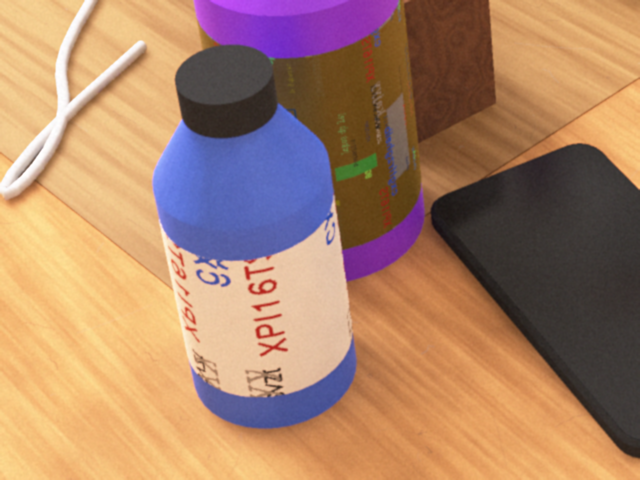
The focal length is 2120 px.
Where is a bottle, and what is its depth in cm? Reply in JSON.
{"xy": [253, 246], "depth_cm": 65.1}
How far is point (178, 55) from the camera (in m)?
0.868
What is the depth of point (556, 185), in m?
0.769
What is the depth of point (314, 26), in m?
0.681
